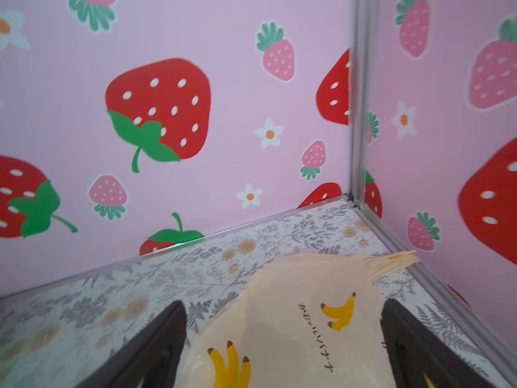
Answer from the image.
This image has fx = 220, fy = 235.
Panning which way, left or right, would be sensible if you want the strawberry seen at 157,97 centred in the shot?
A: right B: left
B
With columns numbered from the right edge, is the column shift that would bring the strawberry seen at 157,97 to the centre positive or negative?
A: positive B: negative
B
